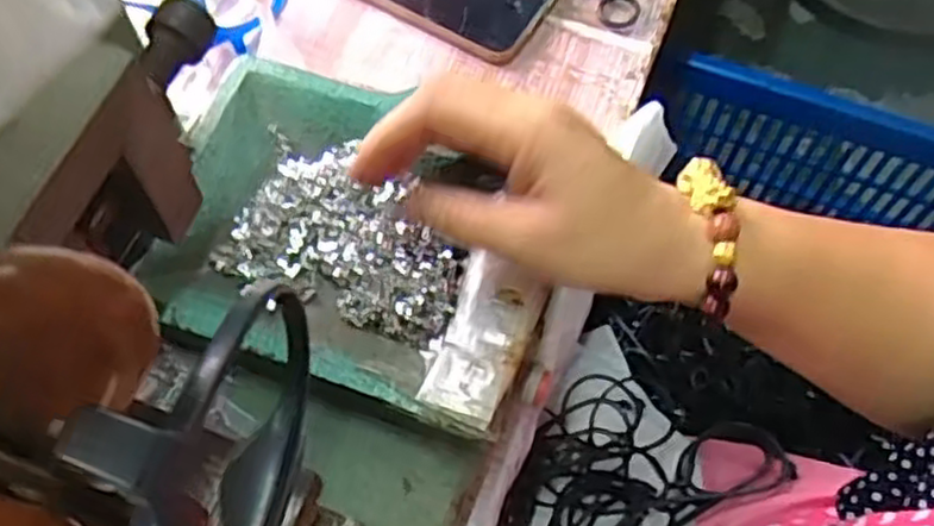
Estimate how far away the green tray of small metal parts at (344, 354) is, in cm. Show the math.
Edge pixels: (194, 173), (542, 301)
True span ~ 17.3 cm
Apparent span = sqrt((542 - 194)**2 + (301 - 173)**2) = 371 px
Focal length ~ 850 px
Distance from the camera = focal length * true span / apparent span = 850 * 17.3 / 371 = 39.6 cm
